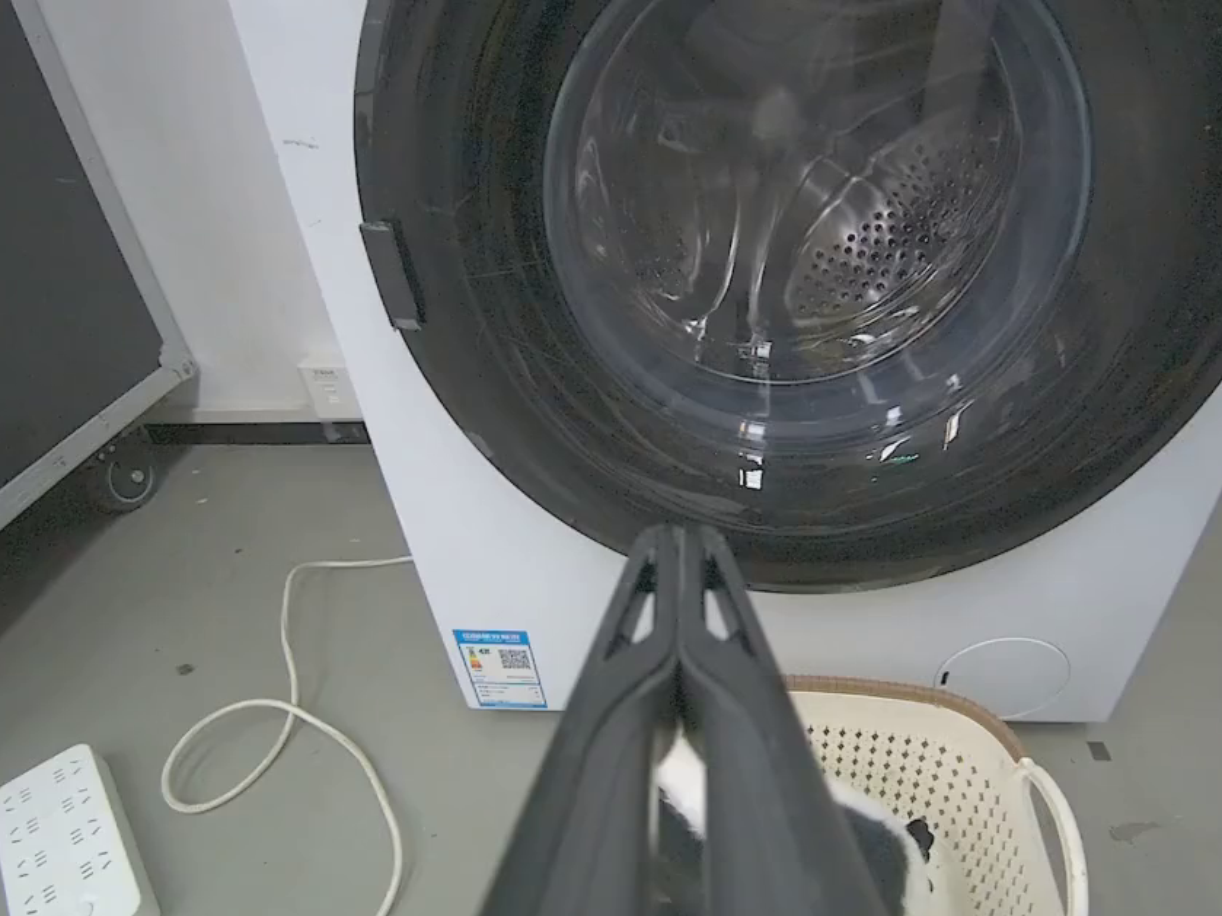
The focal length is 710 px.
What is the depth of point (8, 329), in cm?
80.3
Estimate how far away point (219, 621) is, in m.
0.842
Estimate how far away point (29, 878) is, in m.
0.563
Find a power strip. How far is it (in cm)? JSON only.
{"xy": [80, 897], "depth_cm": 55.2}
